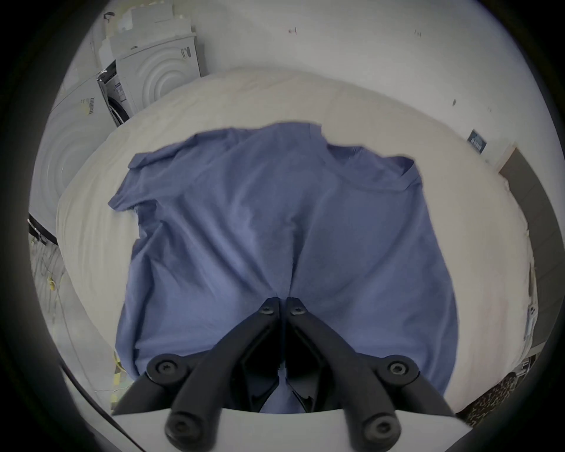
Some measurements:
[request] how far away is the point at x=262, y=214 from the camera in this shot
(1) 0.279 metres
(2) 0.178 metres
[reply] 2
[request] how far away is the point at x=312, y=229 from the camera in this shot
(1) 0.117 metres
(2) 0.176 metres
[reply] 2
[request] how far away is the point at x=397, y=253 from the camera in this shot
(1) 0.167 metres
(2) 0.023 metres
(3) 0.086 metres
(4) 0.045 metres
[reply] 1
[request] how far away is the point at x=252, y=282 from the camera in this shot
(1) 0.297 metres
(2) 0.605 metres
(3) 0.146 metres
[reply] 3
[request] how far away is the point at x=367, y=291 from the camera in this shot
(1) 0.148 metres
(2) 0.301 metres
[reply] 1
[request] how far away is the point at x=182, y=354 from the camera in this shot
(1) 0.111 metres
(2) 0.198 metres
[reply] 1
